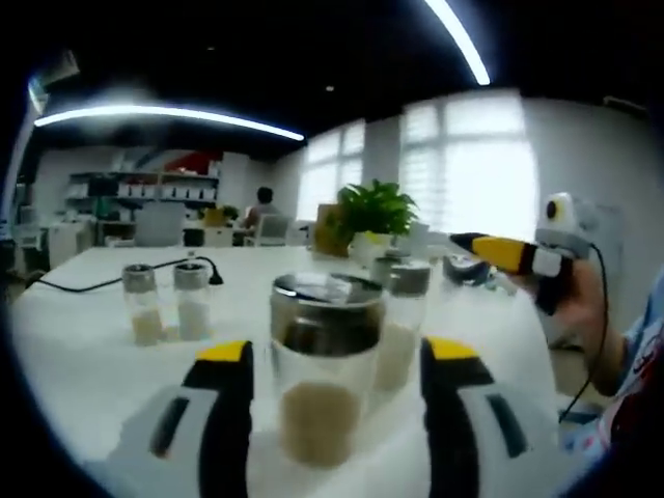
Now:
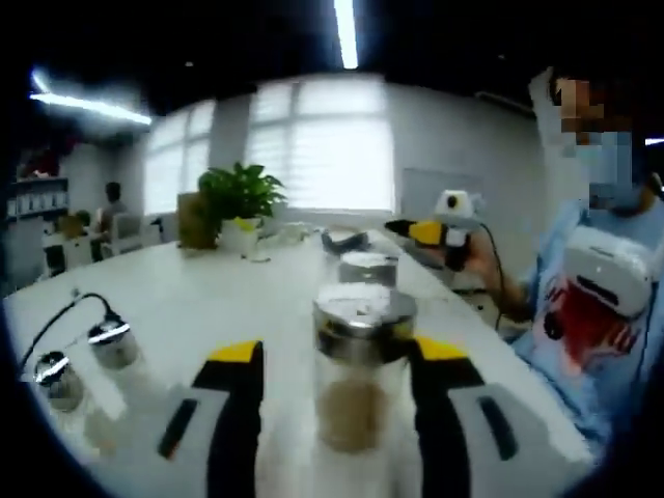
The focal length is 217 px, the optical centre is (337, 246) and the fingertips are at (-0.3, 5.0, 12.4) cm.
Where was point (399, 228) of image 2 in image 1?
[465, 242]
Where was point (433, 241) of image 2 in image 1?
[514, 265]
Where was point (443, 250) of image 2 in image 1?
[535, 283]
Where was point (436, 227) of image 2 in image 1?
[518, 244]
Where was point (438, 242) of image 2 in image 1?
[518, 265]
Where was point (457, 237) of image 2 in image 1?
[550, 261]
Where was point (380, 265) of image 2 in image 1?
[413, 268]
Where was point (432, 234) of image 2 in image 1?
[514, 255]
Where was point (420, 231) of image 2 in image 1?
[494, 249]
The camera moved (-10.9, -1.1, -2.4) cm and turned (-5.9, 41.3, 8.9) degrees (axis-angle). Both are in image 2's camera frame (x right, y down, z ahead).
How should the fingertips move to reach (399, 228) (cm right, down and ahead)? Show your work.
Match in image 1: (465, 242)
Lens distortion: too large to triangulate
Depth ≈ 29.0 cm
Right of the camera ≈ 8.6 cm
Down from the camera ≈ -2.4 cm
From the fingertips = (right, down, depth) - fingertips = (8.6, -2.4, 29.0) - (-0.3, 5.0, 12.4) = (8.9, -7.4, 16.6) cm
If I closed now, would that point be between the fingertips? no
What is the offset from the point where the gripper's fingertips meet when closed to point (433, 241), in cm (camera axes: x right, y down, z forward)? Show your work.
Match in image 1: (514, 265)
Lens distortion: too large to triangulate
Depth ≈ 26.9 cm
Right of the camera ≈ 12.7 cm
Down from the camera ≈ -0.7 cm
From the fingertips = (right, down, depth) - fingertips = (12.7, -0.7, 26.9) - (-0.3, 5.0, 12.4) = (13.0, -5.7, 14.5) cm
If I closed now, would that point be between the fingertips? no
